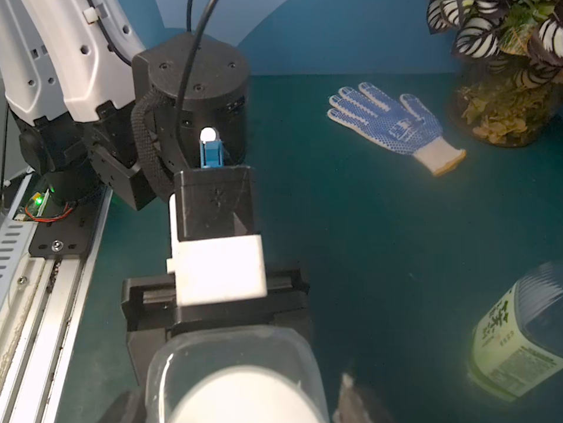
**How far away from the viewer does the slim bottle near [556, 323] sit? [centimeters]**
That's 31.3 centimeters.

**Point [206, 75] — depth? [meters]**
I'd say 0.238 meters.

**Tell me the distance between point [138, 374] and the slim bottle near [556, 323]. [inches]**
I get 11.5 inches.

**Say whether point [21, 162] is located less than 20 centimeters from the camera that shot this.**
No.

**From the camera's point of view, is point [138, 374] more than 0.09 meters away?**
Yes.

